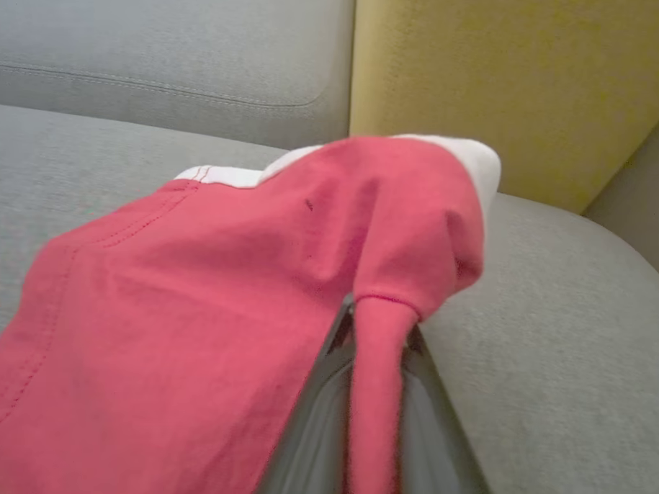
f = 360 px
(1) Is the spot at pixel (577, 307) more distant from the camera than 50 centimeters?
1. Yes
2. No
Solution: 2
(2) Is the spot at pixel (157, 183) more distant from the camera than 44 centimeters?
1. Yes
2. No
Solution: 2
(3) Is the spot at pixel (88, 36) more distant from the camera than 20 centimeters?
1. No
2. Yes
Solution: 2
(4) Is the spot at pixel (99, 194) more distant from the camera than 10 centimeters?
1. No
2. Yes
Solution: 2
